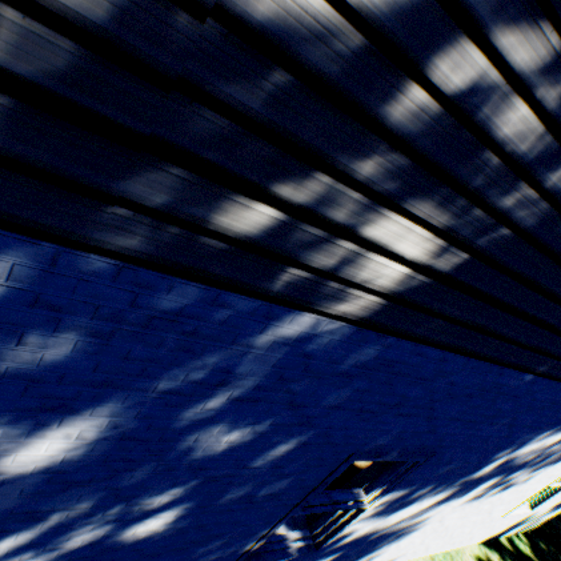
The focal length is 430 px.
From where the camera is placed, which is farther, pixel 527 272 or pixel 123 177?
pixel 527 272

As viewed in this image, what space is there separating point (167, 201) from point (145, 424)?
1.06 meters

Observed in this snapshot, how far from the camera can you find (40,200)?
999mm

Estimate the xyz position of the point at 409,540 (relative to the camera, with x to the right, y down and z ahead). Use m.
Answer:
(1.53, 3.13, 5.33)

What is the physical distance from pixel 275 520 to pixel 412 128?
286cm

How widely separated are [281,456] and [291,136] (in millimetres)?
1902

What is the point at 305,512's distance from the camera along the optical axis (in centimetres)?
322

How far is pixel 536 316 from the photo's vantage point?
2562mm

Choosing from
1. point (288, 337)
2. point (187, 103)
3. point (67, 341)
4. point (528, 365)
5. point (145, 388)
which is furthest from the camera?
point (528, 365)

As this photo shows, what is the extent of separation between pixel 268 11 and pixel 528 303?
2.11m

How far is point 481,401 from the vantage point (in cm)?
313

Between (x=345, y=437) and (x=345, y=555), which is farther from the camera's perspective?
(x=345, y=555)

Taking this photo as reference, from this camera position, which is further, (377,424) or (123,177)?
(377,424)

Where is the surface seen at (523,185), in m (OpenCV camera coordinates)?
(0.93, -0.37, 1.74)

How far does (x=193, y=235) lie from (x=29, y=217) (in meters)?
0.44

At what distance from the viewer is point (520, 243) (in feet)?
6.55

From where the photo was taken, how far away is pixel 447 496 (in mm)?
4573

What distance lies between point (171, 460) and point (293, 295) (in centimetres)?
108

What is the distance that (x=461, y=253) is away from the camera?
1868 mm

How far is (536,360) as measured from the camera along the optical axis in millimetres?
3013

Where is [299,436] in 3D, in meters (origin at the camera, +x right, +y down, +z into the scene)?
(0.09, 0.86, 2.38)

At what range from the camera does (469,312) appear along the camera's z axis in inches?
87.6

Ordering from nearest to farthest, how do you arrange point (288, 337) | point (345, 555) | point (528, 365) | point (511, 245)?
point (288, 337) < point (511, 245) < point (528, 365) < point (345, 555)
